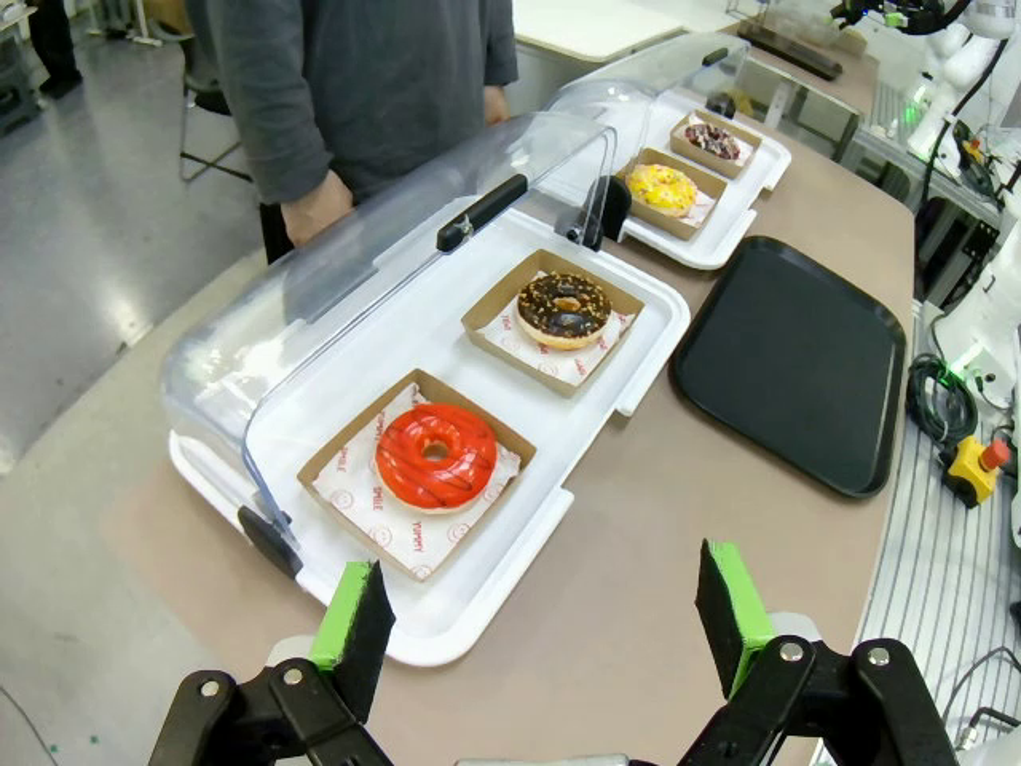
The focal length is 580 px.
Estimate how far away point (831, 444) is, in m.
0.538
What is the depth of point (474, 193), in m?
0.397
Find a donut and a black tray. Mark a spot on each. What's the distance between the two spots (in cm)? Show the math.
Donut: at (437, 447), depth ≈ 45.1 cm
Black tray: at (788, 355), depth ≈ 60.7 cm
Offset in the image plane ≈ 38.4 cm
Depth offset = 60.7 − 45.1 = 15.6 cm
Straight-line distance = √(offset in the image plane² + depth offset²) = √(38.4² + 15.6²) = 41.4 cm
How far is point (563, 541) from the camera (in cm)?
44.9
